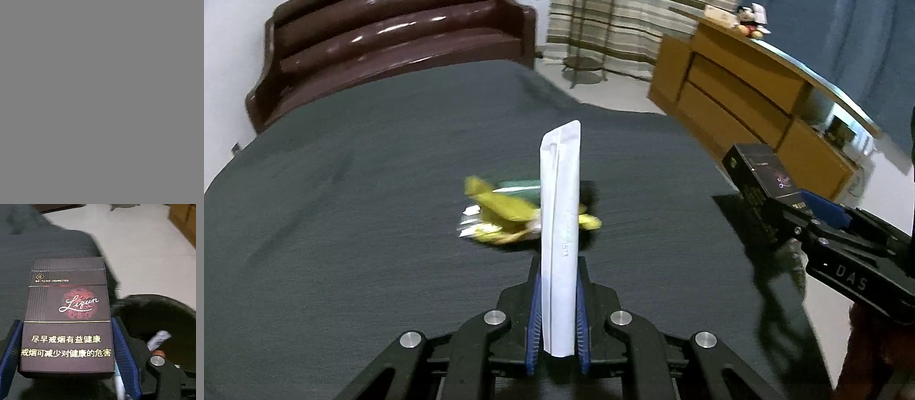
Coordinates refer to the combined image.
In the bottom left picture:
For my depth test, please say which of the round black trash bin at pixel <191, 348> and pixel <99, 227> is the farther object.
Pixel <99, 227>
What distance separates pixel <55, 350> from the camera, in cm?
10.0 cm
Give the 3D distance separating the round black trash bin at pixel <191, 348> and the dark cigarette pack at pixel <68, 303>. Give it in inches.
11.9 in
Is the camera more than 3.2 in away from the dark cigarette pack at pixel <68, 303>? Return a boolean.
True
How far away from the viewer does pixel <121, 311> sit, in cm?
31.7 cm
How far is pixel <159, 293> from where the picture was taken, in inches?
39.5 in
